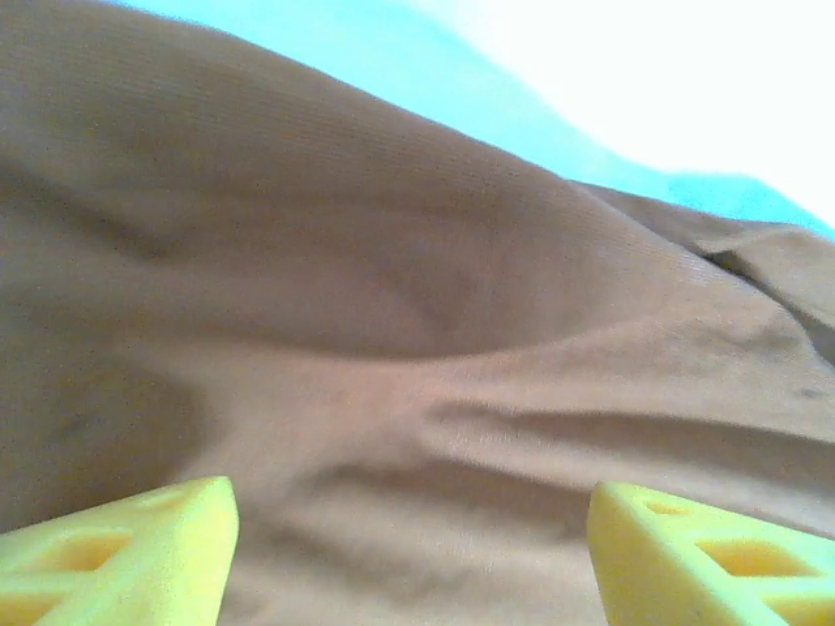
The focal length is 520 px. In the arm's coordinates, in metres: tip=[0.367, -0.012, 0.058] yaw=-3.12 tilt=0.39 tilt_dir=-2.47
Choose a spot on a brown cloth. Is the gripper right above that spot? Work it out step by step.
Brown cloth: at (277, 283)
Spot straight below the gripper: (366, 422)
Gap right in the image ≈ -0.020 m
Gap up in the image ≈ 0.035 m
Image right, in the arm's axes = (cos(yaw), sin(yaw)) = (cos(-3.12), sin(-3.12)) = (-1.000, -0.022)
Image up, in the arm's axes = (-sin(yaw), cos(yaw)) = (0.022, -1.000)
Move = gap right × image right + gap up × image up = -0.020 × (-1.000, -0.022) + 0.035 × (0.022, -1.000) = (0.021, -0.035) m
Target = tip + move = (0.367, -0.012) + (0.021, -0.035) = (0.388, -0.047) m
Length of the move = √(0.021² + (-0.035)²) = 0.041 m
Lined up (within 0.02 m)? 0.041 ≥ 0.02, so no
